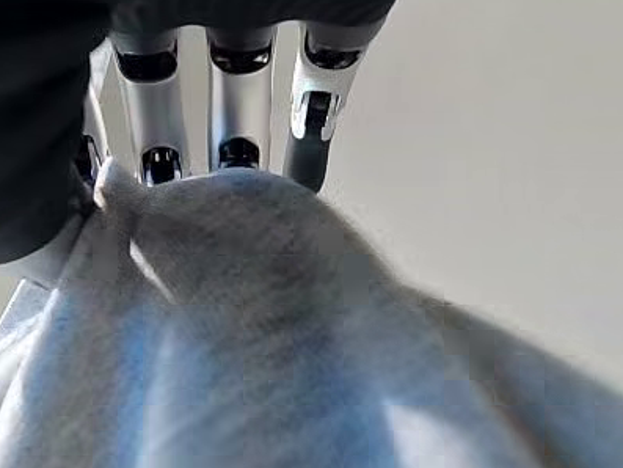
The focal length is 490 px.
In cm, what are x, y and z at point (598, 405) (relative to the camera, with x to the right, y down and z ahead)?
(6.9, 4.2, 14.0)

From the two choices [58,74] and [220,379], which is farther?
[220,379]

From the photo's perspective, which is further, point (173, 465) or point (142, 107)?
point (142, 107)

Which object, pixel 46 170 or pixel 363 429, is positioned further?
pixel 363 429

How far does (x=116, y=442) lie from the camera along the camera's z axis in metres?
0.075

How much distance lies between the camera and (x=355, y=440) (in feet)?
0.294

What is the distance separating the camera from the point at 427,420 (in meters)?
0.096

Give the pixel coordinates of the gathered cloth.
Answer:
(259, 383)

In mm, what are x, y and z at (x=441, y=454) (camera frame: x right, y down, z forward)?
(21, 36, 91)

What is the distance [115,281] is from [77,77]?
5.1 centimetres

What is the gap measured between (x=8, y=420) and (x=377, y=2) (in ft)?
0.312

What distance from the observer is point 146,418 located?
7.9 centimetres

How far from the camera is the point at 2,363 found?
0.082m

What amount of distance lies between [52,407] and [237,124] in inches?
3.56

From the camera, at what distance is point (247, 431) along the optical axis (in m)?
0.085

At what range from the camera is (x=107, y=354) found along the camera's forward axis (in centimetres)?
8.6

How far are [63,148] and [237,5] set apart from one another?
0.125ft

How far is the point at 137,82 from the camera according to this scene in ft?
0.425
